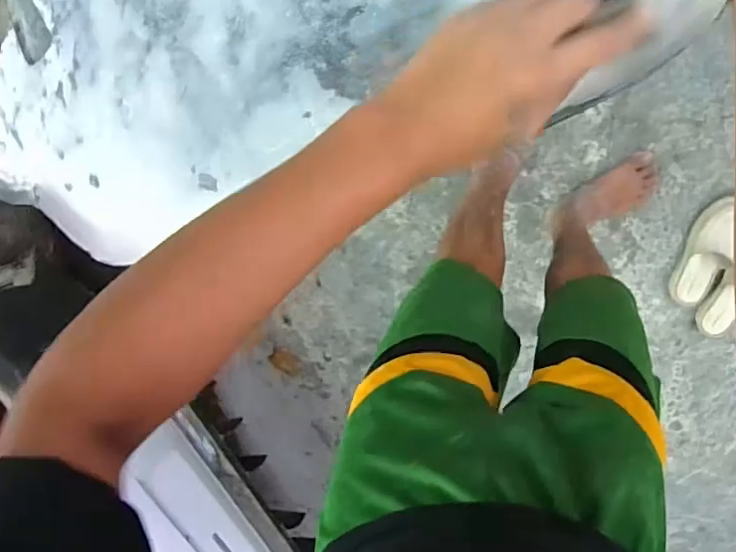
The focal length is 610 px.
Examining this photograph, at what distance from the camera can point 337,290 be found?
1523 mm

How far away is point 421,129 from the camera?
30.9 cm

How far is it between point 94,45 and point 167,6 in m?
0.105

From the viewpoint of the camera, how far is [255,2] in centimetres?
43.3

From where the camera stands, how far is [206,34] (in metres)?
0.462

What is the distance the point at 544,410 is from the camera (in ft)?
1.921

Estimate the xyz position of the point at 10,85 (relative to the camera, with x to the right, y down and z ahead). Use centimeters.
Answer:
(-42.8, -20.6, 59.3)

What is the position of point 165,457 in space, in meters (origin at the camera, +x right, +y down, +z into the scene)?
(-0.524, 0.441, 1.422)

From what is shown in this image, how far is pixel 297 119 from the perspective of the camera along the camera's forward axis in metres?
0.464

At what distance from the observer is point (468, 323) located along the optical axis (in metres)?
0.734

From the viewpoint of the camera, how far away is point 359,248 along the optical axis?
4.773 feet

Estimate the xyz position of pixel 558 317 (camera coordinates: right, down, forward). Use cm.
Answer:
(25.1, 5.6, 77.9)

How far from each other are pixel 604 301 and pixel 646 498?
34.5 cm

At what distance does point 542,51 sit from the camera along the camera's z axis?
286mm
